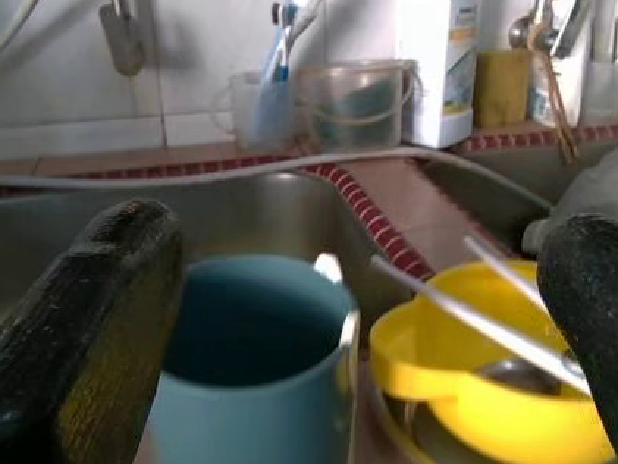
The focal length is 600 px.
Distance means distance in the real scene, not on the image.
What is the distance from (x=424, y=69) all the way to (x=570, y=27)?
0.582ft

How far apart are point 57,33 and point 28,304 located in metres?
0.607

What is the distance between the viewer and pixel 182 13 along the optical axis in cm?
61.2

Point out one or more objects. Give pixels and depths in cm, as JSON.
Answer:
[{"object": "mug", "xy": [254, 395], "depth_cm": 18.2}]

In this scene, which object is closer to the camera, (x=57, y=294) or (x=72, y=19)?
(x=57, y=294)

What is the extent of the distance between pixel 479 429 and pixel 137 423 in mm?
189

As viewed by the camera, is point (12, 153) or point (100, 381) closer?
point (100, 381)

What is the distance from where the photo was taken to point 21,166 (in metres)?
0.619

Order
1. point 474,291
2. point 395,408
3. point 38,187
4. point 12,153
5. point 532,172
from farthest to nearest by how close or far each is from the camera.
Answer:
point 532,172 > point 12,153 > point 38,187 > point 474,291 > point 395,408

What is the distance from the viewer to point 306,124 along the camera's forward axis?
0.625 meters

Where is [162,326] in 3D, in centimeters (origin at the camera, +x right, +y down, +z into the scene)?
(-2.2, 1.4, 9.1)

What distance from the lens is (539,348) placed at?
0.234 m

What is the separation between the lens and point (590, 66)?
68.6cm

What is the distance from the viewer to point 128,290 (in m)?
0.074

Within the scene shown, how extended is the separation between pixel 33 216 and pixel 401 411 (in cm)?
45.4

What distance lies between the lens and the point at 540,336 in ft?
0.983

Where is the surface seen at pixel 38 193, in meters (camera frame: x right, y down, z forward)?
(-0.264, -0.039, 0.580)

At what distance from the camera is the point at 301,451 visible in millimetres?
201
